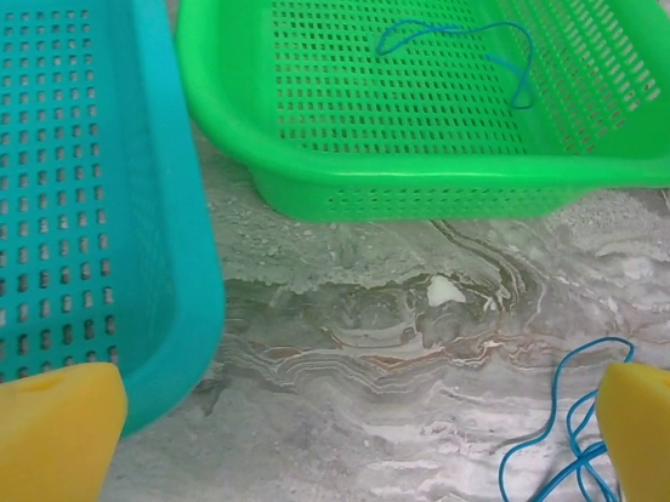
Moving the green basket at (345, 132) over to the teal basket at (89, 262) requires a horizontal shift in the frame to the left.
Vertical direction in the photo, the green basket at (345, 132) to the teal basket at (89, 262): down.
